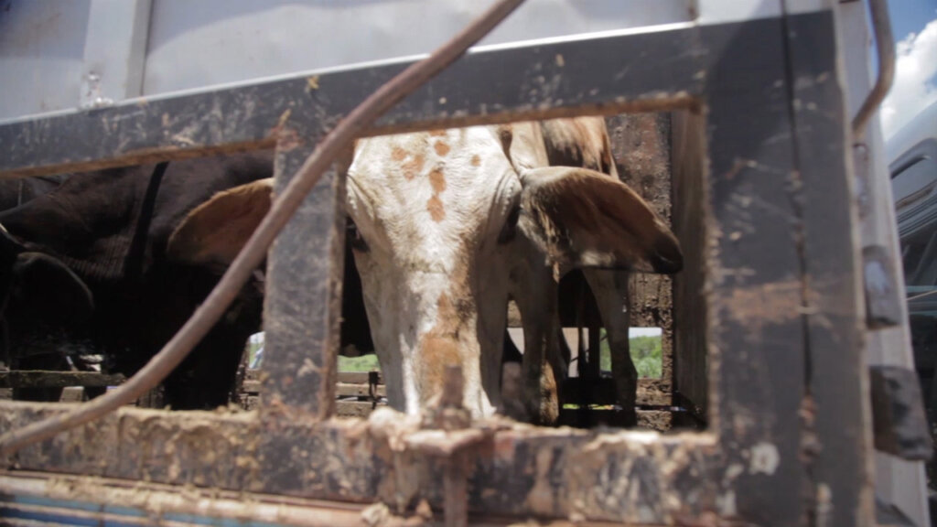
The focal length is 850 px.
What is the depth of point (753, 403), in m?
0.894
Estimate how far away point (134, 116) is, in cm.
112.7
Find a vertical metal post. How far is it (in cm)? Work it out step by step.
Position in the image: (306, 294)
Edges: (300, 414), (311, 139)
Apparent size = sqrt((311 - 300)^2 + (414 - 139)^2) = 275 px
Real size ≈ 33.0 cm
Distance = focal length * real size / apparent size = 850 * 33.0 / 275 = 102.0 cm
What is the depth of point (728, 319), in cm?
91.1
